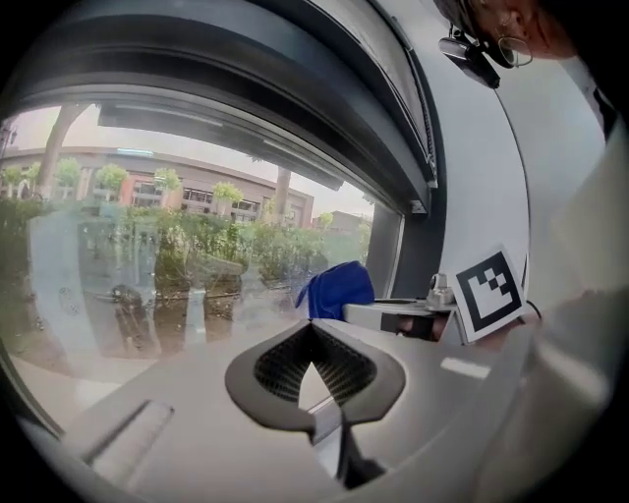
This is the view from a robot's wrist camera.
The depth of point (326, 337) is 0.09 m.
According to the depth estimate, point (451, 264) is 0.33 m from the camera.
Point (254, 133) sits 0.14 m from the camera.
